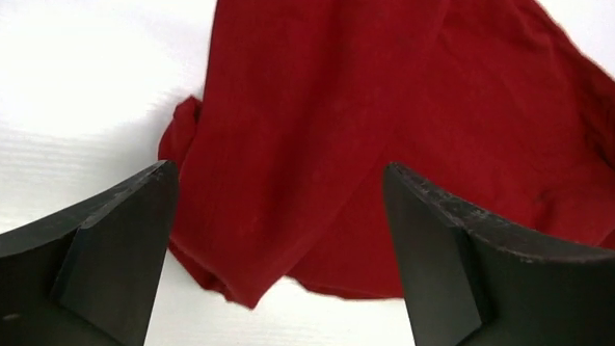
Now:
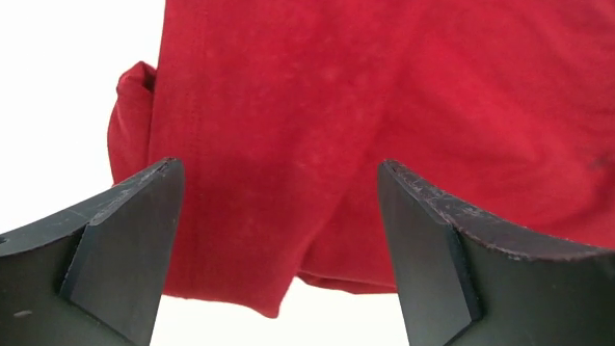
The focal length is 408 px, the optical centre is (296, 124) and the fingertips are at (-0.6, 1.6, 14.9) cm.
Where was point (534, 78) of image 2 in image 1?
[497, 125]
